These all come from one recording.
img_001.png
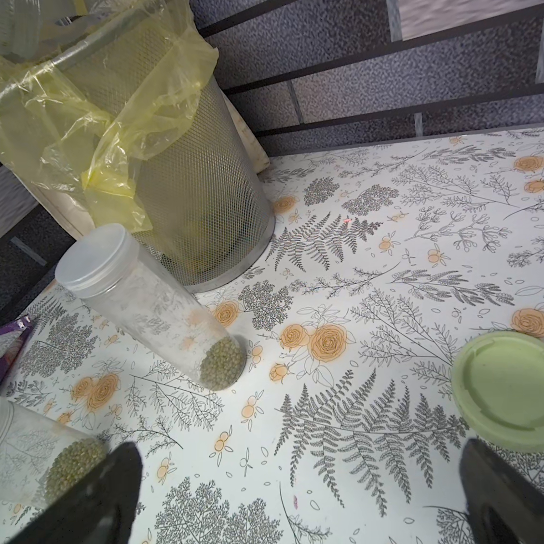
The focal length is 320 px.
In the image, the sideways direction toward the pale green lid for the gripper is right.
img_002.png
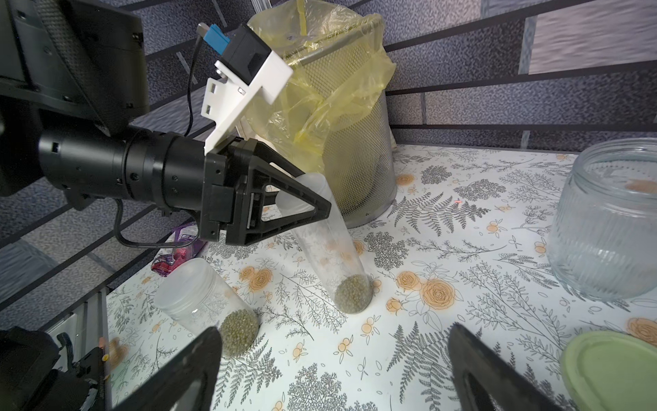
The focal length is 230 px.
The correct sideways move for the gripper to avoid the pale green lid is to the left.
